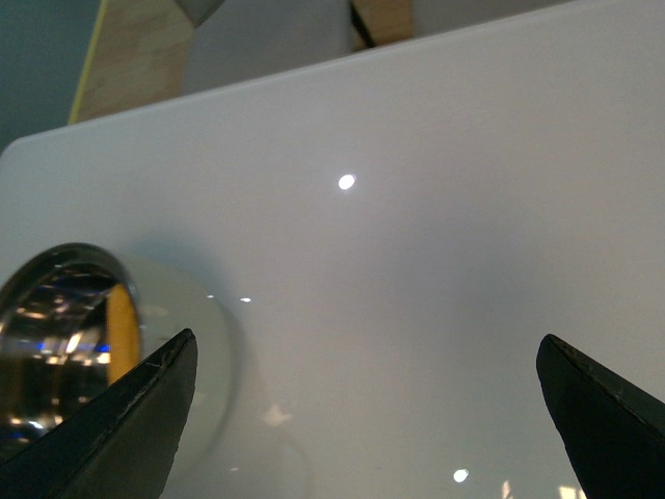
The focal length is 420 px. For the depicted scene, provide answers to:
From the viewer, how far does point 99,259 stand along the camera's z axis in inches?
15.06

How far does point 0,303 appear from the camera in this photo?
1.346 feet

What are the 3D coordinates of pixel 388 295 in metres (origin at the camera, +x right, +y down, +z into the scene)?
(0.055, 0.041, 0.410)

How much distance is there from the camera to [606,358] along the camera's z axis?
32.6cm

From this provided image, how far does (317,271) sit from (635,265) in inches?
11.37

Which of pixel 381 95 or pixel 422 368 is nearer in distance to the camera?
pixel 422 368

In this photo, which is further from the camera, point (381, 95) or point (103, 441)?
point (381, 95)

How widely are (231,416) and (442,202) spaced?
0.31 metres

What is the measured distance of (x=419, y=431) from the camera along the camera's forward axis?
357mm

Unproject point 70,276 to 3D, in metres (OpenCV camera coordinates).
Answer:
(-0.271, 0.022, 0.424)

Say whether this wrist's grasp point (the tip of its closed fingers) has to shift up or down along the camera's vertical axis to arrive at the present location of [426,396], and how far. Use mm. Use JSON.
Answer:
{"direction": "down", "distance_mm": 103}

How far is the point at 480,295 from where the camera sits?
1.236 ft

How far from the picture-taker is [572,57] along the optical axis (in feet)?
1.37

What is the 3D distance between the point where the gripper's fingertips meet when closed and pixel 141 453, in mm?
52

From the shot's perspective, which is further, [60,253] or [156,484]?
[60,253]

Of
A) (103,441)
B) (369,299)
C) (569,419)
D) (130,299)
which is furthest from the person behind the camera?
(369,299)

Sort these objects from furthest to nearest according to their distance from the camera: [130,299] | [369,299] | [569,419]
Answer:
[369,299], [130,299], [569,419]

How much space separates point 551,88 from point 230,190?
381 mm

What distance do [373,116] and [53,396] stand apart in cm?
47.6

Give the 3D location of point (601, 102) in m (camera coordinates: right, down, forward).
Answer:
(0.258, -0.146, 0.394)

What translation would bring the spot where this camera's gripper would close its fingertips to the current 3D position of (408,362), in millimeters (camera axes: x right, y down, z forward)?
(62, 77, 279)

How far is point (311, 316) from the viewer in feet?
1.42

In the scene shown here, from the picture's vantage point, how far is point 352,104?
0.50m

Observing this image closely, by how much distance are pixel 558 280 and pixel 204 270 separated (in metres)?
0.38

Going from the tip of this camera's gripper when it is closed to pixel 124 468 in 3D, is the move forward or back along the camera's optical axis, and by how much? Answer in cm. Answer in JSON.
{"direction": "back", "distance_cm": 2.9}

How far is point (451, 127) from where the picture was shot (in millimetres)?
444

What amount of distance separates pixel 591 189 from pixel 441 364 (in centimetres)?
21.0
